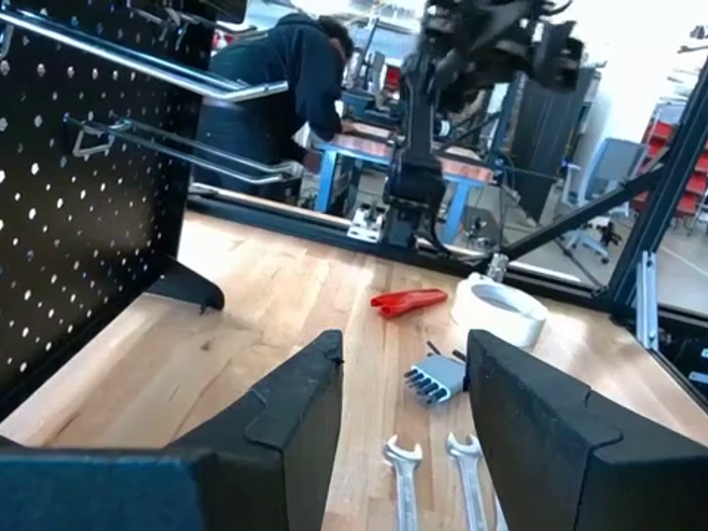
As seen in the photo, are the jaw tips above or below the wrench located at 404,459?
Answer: above
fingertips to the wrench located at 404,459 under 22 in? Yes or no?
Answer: yes
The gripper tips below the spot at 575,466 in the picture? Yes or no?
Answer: no
